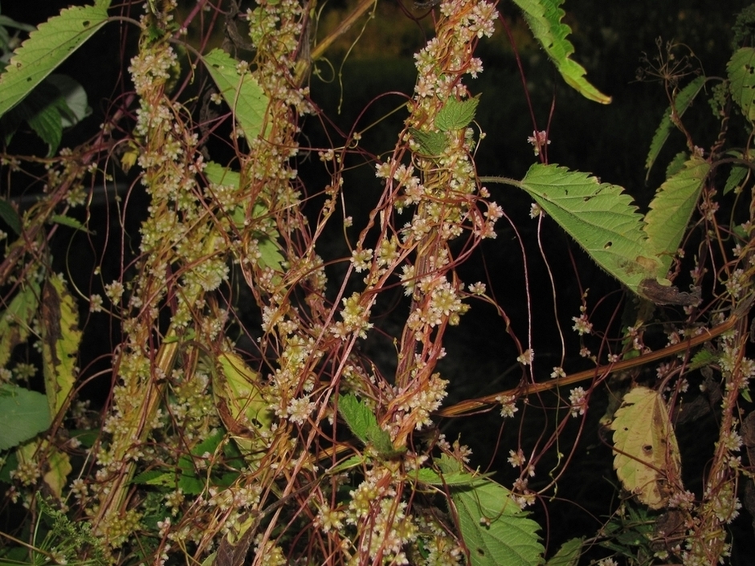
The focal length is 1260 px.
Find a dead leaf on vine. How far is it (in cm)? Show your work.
Position in the image: (646, 448)
Endpoints: (636, 387), (655, 507)
Apparent size = √((655 − 636)² + (507 − 387)²) = 121 px
Physical size ≈ 5.7 cm
Depth = focal length × physical size / apparent size = 1260 × 5.7 / 121 = 59.4 cm
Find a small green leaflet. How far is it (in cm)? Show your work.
Position in the image: (667, 121)
Endpoints: (645, 179), (699, 76)
Apparent size = √((699 − 645)² + (179 − 76)²) = 116 px
Physical size ≈ 6.0 cm
Depth = focal length × physical size / apparent size = 1260 × 6.0 / 116 = 65.2 cm
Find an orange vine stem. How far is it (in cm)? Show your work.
Position in the image: (593, 371)
Endpoints: (437, 414), (748, 308)
Apparent size = √((748 − 437)² + (414 − 308)²) = 329 px
Physical size ≈ 14.7 cm
Depth = focal length × physical size / apparent size = 1260 × 14.7 / 329 = 56.3 cm
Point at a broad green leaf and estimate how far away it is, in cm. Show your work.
Position in the image: (59, 341)
Endpoints: (57, 413), (59, 275)
Apparent size = √((59 − 57)² + (413 − 275)²) = 138 px
Physical size ≈ 7.3 cm
Depth = focal length × physical size / apparent size = 1260 × 7.3 / 138 = 66.7 cm
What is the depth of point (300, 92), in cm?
60.1
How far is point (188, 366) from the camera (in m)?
0.610
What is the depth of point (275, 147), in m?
0.592
